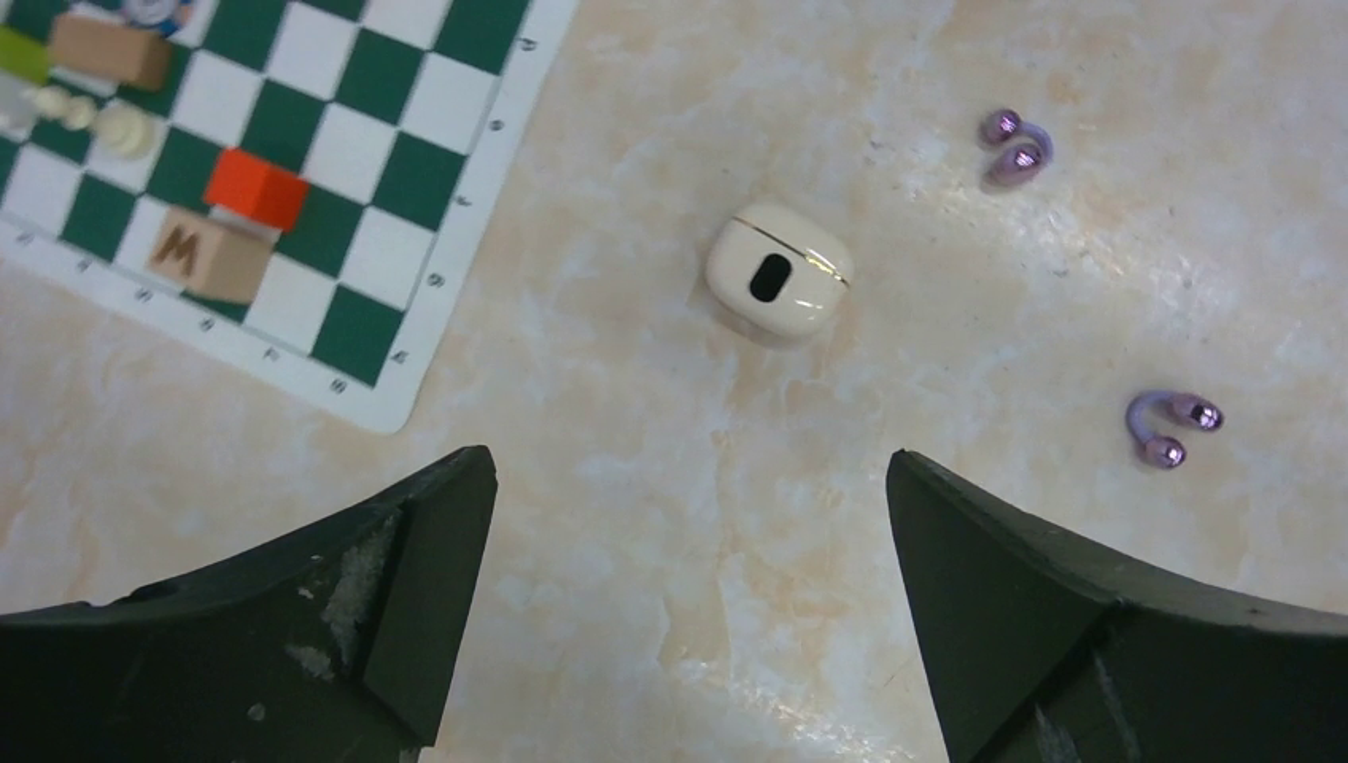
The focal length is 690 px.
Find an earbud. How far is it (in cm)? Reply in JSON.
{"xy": [1027, 158], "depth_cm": 25.5}
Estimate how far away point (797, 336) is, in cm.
26.6
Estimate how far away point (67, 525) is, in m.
0.331
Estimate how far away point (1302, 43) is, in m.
0.255
